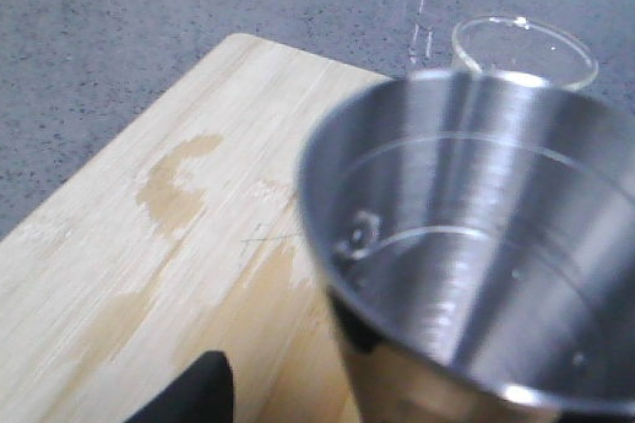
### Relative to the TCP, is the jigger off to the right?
Yes.

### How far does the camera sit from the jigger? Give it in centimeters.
Roughly 8.8 cm.

